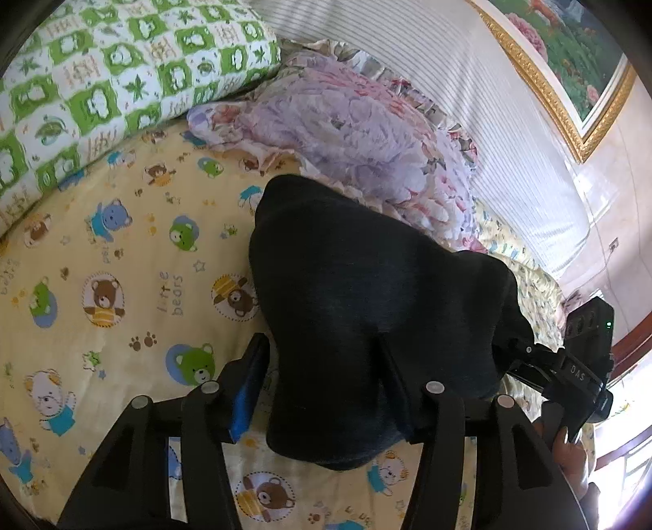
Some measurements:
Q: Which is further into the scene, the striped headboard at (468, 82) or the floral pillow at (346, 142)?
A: striped headboard
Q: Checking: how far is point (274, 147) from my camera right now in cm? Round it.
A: 24
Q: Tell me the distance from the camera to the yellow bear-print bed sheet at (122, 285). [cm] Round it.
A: 11
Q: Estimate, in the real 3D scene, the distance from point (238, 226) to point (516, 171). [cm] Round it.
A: 62
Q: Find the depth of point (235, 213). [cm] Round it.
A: 19
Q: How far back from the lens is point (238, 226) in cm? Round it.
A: 18
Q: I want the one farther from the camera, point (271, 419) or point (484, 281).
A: point (484, 281)
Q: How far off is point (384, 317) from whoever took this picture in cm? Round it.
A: 12
